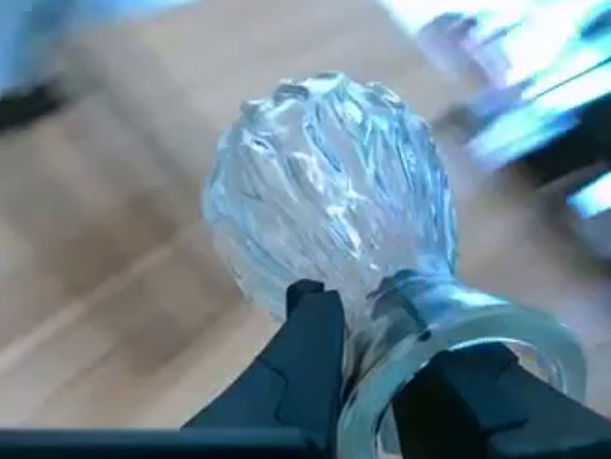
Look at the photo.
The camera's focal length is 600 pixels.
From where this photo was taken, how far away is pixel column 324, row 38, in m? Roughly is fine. about 0.51 metres
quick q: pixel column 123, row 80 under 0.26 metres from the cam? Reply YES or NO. NO
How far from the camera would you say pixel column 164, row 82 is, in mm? about 389 millimetres
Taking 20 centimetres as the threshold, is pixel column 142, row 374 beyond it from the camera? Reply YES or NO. YES
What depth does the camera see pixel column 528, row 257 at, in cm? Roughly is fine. about 77 centimetres
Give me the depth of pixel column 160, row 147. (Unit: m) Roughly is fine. about 0.36 metres
